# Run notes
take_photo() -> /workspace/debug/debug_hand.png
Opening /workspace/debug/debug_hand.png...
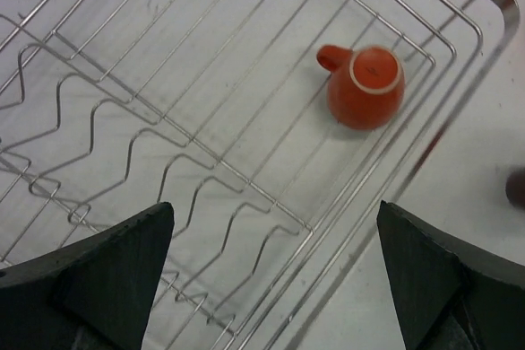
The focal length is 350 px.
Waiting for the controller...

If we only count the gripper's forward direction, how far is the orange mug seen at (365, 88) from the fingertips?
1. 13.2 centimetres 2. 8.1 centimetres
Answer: 1
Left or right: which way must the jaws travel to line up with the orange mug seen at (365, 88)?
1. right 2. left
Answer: 1
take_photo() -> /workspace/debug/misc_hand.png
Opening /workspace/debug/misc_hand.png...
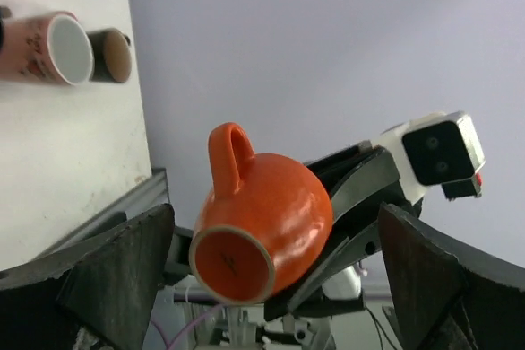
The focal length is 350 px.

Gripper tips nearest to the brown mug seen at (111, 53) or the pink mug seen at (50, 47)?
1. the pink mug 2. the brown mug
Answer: 1
